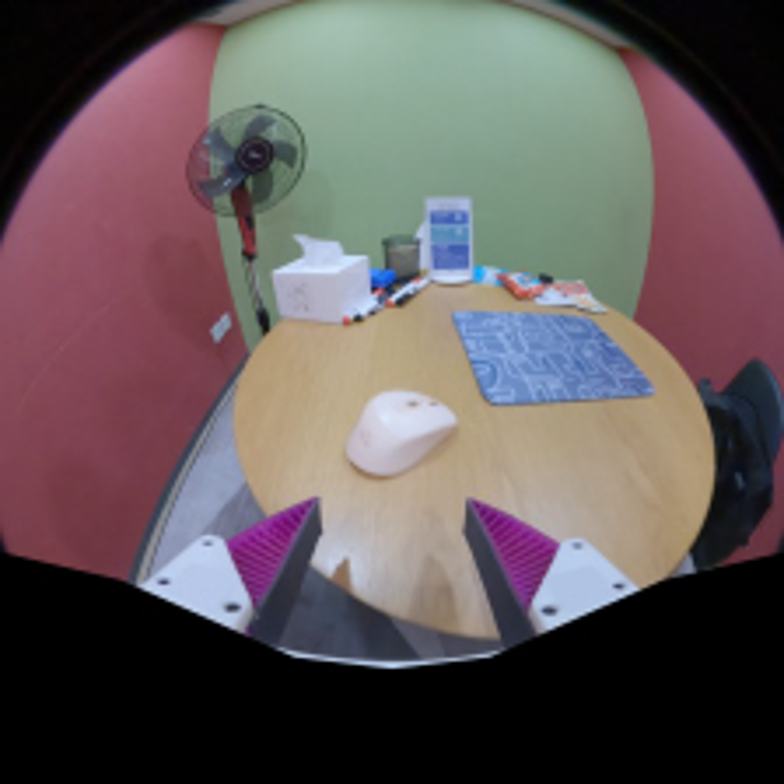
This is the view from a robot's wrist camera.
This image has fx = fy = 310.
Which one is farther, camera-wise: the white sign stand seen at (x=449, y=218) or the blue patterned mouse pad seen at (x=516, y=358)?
The white sign stand

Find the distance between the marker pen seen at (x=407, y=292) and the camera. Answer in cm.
Around 58.0 cm

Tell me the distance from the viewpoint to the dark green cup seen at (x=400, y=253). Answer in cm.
Around 61.5 cm

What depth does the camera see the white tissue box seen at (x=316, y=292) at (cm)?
Around 48.8 cm

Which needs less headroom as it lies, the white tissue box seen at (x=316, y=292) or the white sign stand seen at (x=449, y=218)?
The white tissue box

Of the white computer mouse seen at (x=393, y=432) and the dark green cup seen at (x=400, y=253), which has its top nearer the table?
The white computer mouse

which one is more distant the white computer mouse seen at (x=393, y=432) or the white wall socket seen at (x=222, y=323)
The white wall socket

